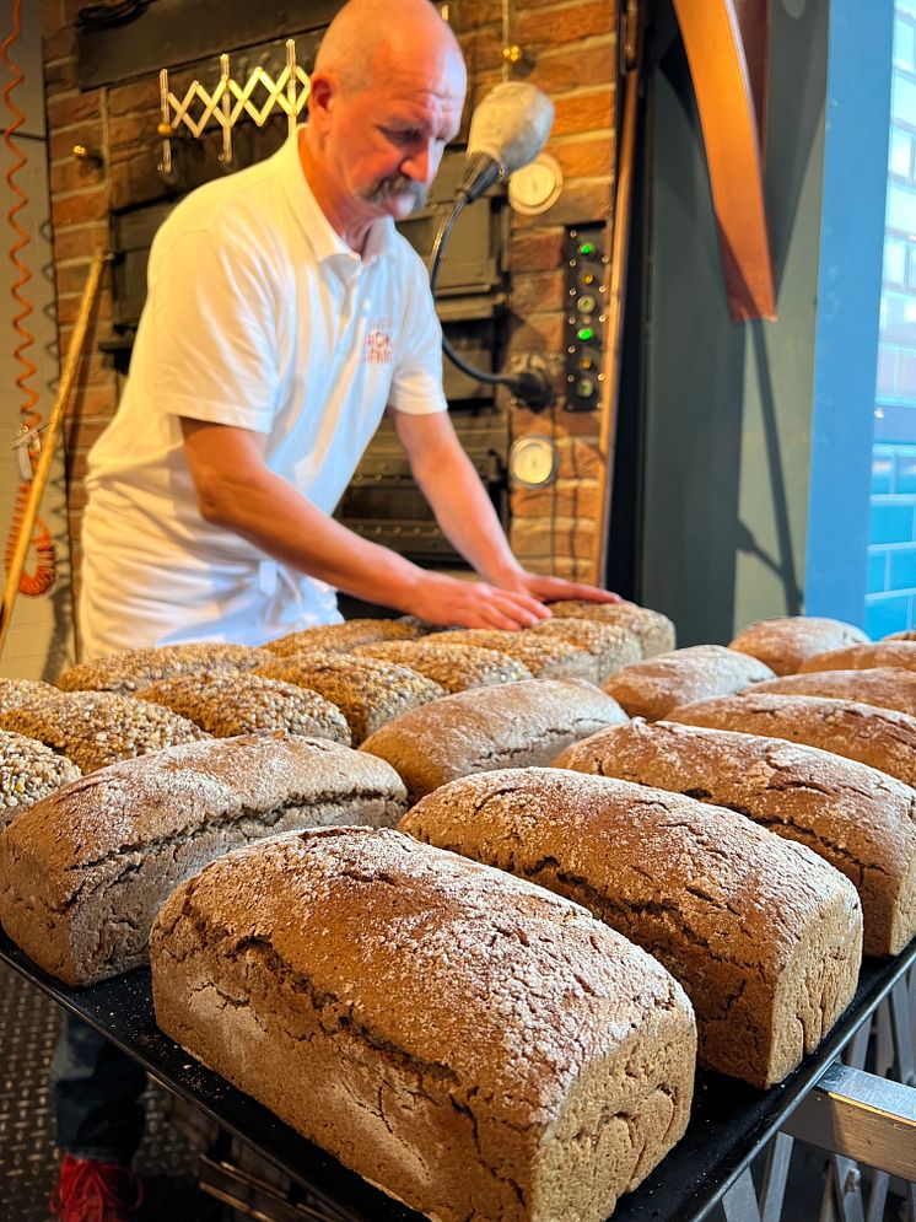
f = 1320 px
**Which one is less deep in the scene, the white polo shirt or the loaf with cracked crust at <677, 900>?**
The loaf with cracked crust.

